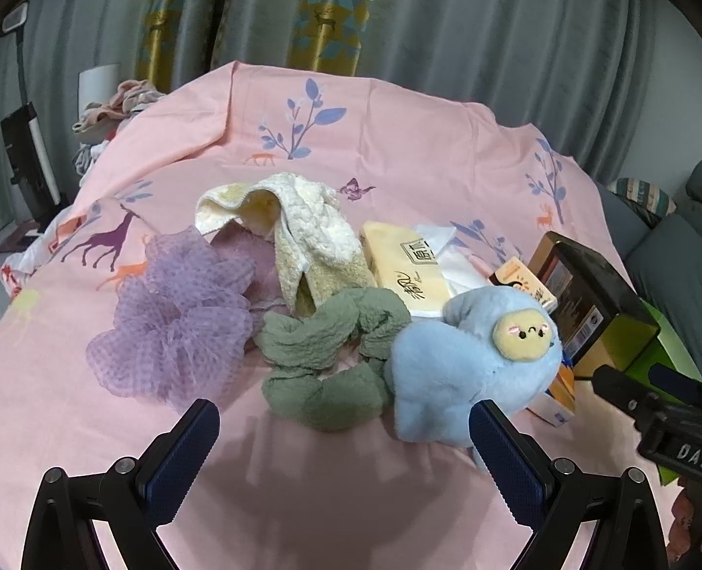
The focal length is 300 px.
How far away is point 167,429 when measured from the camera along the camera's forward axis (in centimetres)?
13.5

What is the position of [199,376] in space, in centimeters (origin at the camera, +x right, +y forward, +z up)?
(-8.3, 14.4, -4.8)

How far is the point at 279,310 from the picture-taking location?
0.215 meters

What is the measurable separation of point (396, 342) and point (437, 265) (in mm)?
107

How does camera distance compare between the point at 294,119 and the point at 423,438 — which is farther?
the point at 294,119

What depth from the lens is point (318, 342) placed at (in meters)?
0.165

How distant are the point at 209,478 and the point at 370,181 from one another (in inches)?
19.87

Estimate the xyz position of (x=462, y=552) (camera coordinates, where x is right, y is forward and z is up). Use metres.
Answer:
(0.065, 0.109, -0.147)

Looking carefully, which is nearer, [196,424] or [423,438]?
[196,424]

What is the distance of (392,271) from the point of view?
8.64 inches

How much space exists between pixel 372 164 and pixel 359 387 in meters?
0.492

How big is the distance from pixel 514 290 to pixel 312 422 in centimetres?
13.6

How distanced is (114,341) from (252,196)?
12.1 centimetres

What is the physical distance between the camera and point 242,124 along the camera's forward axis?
52.7cm

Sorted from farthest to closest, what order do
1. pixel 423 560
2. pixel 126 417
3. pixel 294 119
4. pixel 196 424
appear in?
pixel 294 119, pixel 126 417, pixel 423 560, pixel 196 424

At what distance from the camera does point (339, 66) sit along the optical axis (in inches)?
32.57

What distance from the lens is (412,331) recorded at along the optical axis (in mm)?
134

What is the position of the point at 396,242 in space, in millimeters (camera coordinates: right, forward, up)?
(38, 251, 36)

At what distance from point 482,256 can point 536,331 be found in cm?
30.1

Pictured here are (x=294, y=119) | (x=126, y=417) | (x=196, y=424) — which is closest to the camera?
(x=196, y=424)

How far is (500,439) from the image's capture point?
79 mm

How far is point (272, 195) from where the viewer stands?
17.0 centimetres

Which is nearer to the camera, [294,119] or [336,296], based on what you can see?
[336,296]
